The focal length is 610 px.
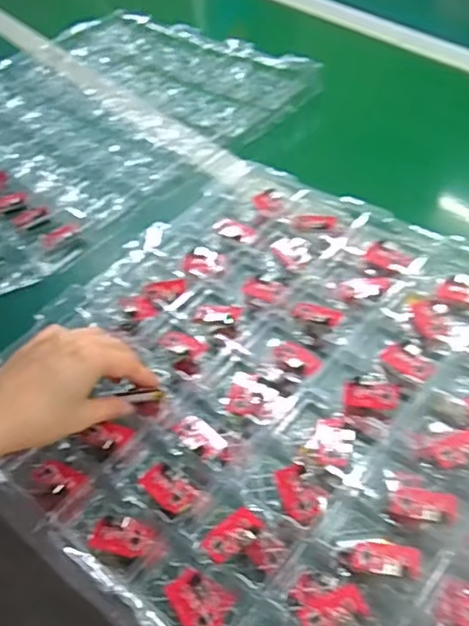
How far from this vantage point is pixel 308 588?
0.33 metres

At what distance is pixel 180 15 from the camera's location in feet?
4.93

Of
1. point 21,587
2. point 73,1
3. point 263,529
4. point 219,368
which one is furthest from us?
point 73,1

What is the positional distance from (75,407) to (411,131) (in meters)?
1.13

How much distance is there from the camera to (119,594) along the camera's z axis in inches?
12.51

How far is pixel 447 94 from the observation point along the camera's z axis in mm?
1232

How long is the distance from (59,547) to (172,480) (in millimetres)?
80

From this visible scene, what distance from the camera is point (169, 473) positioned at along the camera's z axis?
37.9cm

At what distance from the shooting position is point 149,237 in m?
0.55

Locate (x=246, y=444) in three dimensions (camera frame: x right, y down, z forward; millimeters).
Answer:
(8, 89, 402)

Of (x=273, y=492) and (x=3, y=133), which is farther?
(x=3, y=133)

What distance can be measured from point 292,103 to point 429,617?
57.3 centimetres

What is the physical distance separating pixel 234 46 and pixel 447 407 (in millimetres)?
593

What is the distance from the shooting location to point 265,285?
1.623 feet

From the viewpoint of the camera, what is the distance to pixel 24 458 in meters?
0.41

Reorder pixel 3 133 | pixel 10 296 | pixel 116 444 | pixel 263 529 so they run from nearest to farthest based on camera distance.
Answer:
pixel 263 529 < pixel 116 444 < pixel 10 296 < pixel 3 133

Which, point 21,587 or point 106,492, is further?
point 21,587

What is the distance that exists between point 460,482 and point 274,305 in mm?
188

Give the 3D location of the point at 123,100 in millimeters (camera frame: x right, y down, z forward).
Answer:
(-135, -253, 777)

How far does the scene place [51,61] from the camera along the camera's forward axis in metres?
0.85

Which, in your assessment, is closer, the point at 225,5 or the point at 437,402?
the point at 437,402

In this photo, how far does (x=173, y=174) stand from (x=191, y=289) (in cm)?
18.3

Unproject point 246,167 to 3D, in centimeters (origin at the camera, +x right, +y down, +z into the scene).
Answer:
(1.1, -13.2, 58.8)
